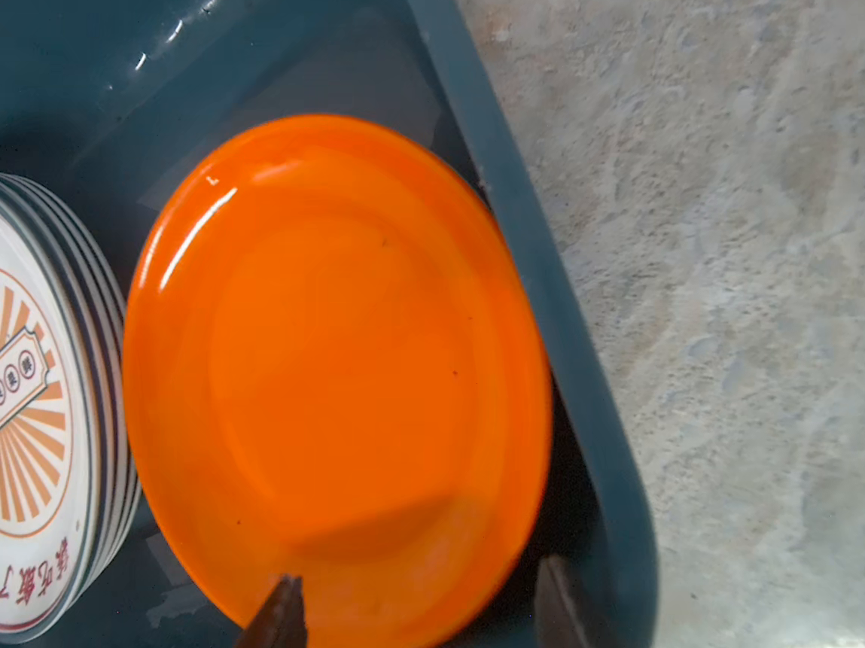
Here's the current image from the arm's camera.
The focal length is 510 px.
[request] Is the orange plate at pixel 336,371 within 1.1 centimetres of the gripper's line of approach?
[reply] no
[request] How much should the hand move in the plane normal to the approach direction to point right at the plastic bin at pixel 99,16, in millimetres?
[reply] You'd move 119 millimetres to the left and 98 millimetres up.
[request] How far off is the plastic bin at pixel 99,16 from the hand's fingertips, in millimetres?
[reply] Close to 215 millimetres.
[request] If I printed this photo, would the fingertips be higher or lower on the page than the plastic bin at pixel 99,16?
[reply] In the photo, the fingertips appear lower than the plastic bin at pixel 99,16.
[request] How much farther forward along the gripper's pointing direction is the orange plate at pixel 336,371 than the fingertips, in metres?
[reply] 0.071 metres more.
